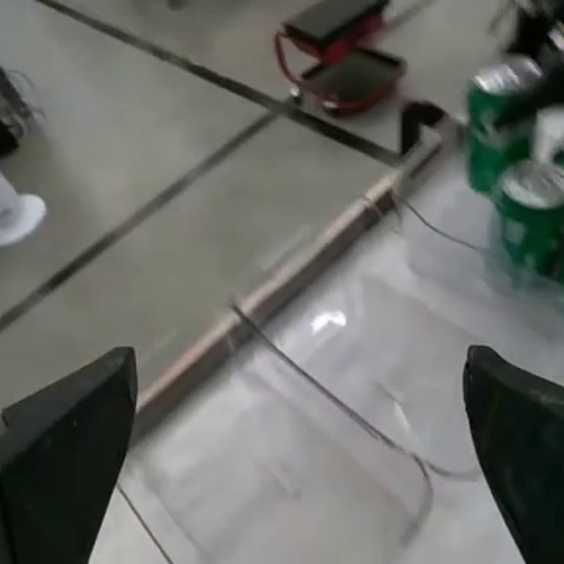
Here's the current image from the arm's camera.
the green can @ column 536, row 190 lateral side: right
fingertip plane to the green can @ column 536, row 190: 33cm
